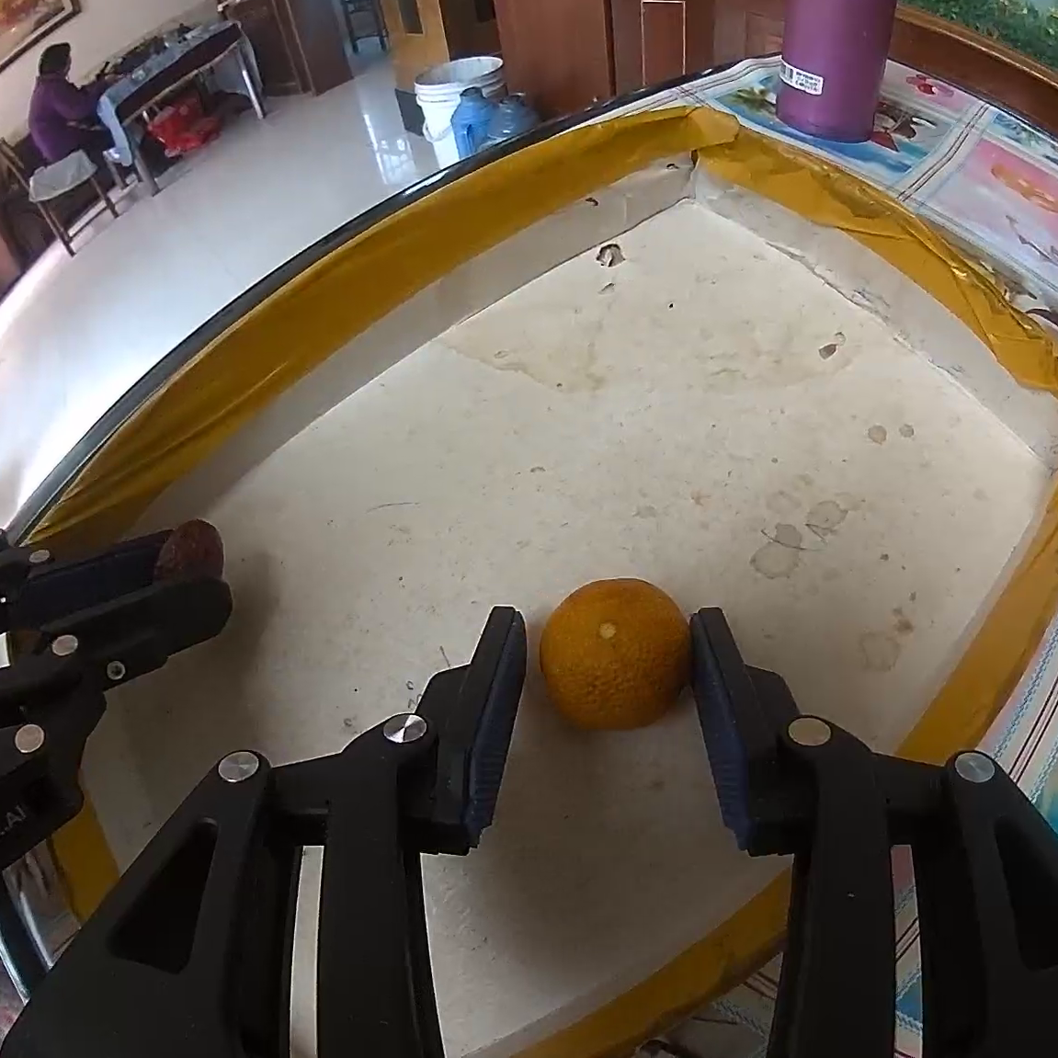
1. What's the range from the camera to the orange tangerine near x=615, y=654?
10.2cm.
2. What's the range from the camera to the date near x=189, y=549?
11.7cm.
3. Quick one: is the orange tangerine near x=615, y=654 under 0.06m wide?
Yep.
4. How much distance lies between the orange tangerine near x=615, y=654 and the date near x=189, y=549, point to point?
11.1cm.
